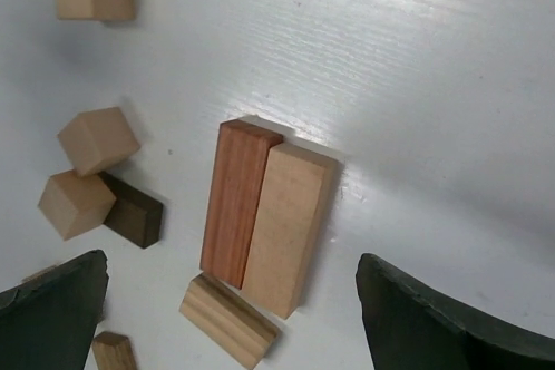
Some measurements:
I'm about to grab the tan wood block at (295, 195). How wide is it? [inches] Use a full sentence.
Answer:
The physical width of the tan wood block at (295, 195) comes out to 1.2 in.
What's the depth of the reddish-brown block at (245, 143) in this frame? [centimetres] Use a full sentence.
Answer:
From the lens, the reddish-brown block at (245, 143) is about 21.3 cm away.
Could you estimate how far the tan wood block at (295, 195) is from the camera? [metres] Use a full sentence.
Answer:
Relative to the camera, the tan wood block at (295, 195) sits at a depth of 0.207 m.
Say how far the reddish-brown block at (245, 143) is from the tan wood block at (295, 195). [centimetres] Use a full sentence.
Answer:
The 3D distance between the reddish-brown block at (245, 143) and the tan wood block at (295, 195) comes to 3.5 cm.
